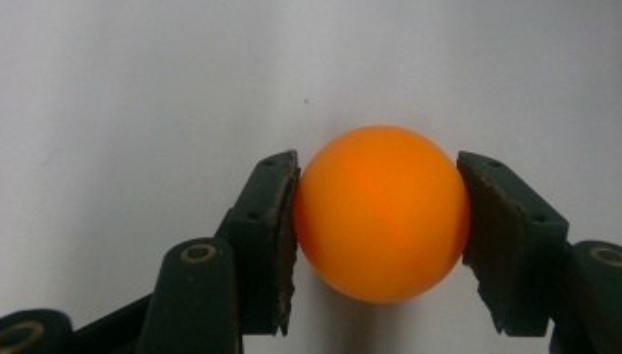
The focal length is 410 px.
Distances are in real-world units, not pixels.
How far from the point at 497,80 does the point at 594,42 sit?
37 millimetres

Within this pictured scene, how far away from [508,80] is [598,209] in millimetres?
50

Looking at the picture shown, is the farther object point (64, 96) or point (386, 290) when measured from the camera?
point (64, 96)

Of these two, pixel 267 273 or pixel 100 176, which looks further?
pixel 100 176

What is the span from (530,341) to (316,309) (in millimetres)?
64

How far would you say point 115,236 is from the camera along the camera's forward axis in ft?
0.44

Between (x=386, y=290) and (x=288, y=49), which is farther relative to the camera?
(x=288, y=49)

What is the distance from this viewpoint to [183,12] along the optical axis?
0.471 feet

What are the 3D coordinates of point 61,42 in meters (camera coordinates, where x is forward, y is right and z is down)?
(0.146, -0.087, -0.047)

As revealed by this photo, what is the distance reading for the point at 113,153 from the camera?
13.9cm

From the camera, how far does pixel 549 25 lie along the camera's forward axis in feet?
0.43

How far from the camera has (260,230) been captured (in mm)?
65

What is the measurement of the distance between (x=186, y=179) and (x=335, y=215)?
7.7 cm

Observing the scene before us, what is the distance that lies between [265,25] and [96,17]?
2.37 inches

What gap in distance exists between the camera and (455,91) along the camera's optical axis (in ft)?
0.43

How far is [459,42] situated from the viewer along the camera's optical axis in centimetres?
13.3

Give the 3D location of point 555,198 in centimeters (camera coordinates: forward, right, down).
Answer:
(12.4, 7.8, 0.7)

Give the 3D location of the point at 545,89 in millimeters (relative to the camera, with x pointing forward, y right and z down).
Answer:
(129, 78, -29)

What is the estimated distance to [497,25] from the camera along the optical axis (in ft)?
0.44

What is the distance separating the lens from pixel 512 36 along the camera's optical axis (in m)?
0.13

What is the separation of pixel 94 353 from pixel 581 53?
15.6 centimetres
